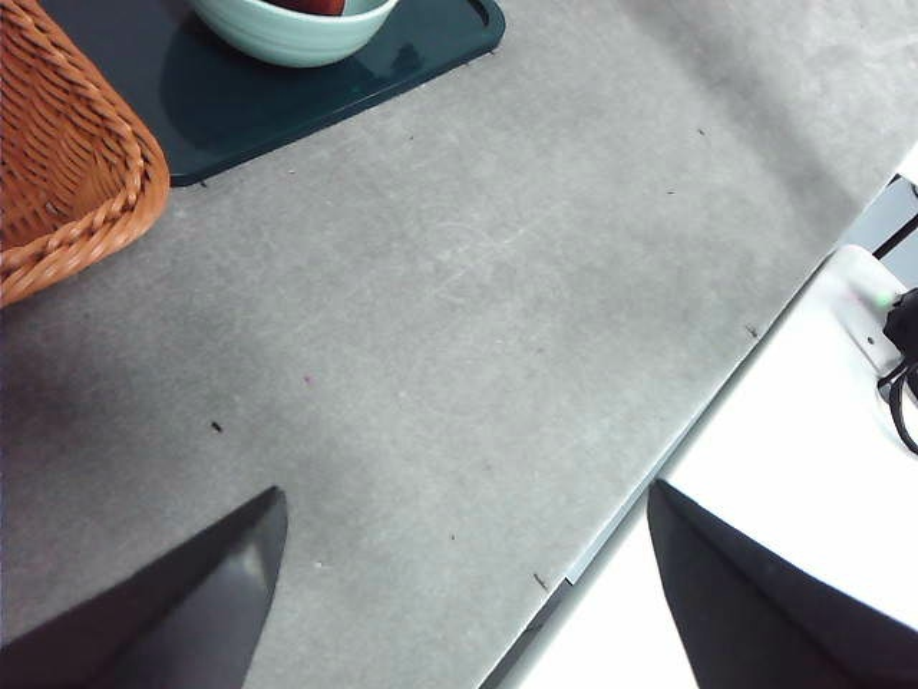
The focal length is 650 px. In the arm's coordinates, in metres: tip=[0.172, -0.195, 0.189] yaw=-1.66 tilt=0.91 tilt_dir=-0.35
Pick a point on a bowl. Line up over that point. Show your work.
Bowl: pixel (294, 26)
Where the gripper would land: (342, 613)
Gap right in the image: about -0.054 m
Gap up in the image: about 0.246 m
Image right, in the arm's axes = (cos(yaw), sin(yaw)) = (cos(-1.66), sin(-1.66)) = (-0.089, -0.996)
Image up, in the arm's axes = (-sin(yaw), cos(yaw)) = (0.996, -0.089)
Move = gap right * image right + gap up * image up = -0.054 * (-0.089, -0.996) + 0.246 * (0.996, -0.089) = (0.250, 0.032) m
Goal = tip + move = (0.172, -0.195) + (0.250, 0.032) = (0.422, -0.163) m
Distance to move = sqrt(0.250^2 + 0.032^2) = 0.252 m
Already lined up (within 0.02 m)? 0.252 >= 0.02, so no
